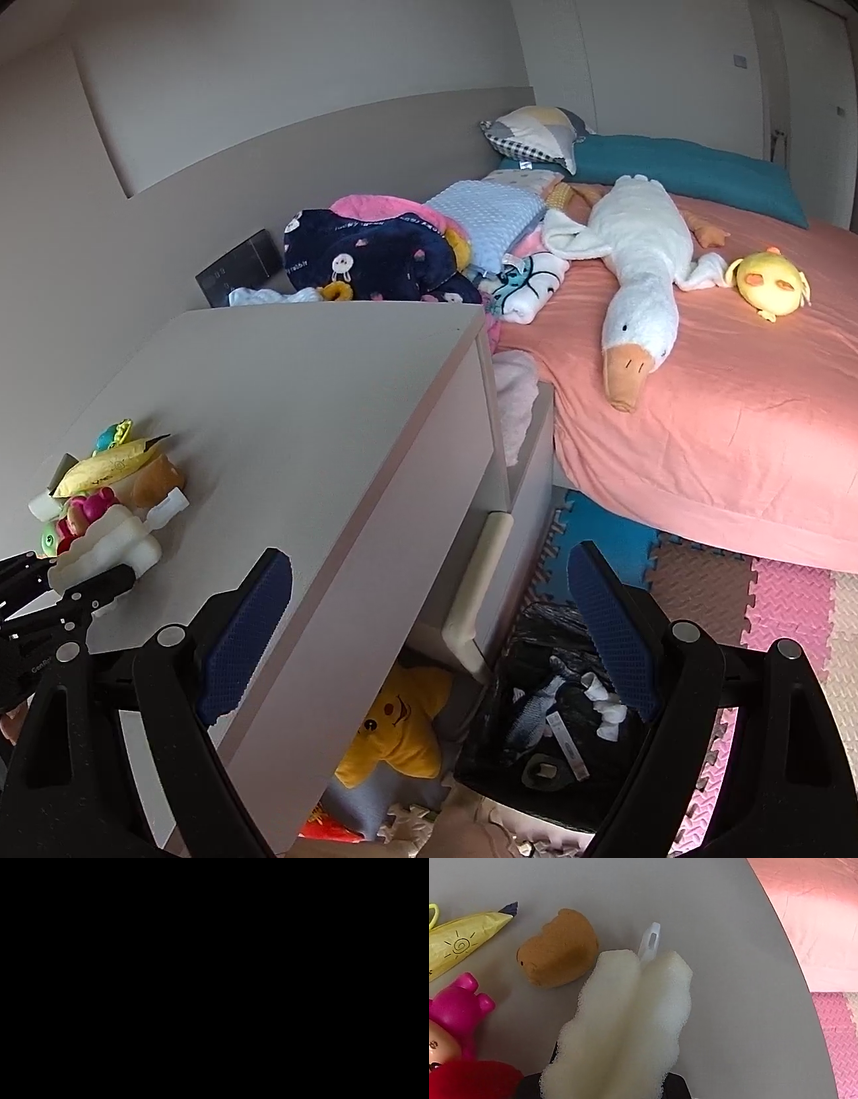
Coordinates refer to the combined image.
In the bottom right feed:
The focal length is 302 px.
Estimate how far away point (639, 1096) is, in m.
0.08
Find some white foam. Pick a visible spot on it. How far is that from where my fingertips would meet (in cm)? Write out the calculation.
Where the fingertips would meet: at (603, 1063), depth ≈ 13.1 cm
White foam: at (619, 1045), depth ≈ 9.1 cm
Forward = object depth − fingertip depth = 9.1 − 13.1 = -4.0 cm
Right of the fingertips ≈ 0.5 cm
Down from the fingertips ≈ -1.6 cm
Total distance = √(forward² + right² + down²) = √((-4.0)² + 0.5² + (-1.6)²) = 4.3 cm
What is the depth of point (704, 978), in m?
0.17
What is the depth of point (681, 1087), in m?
0.09
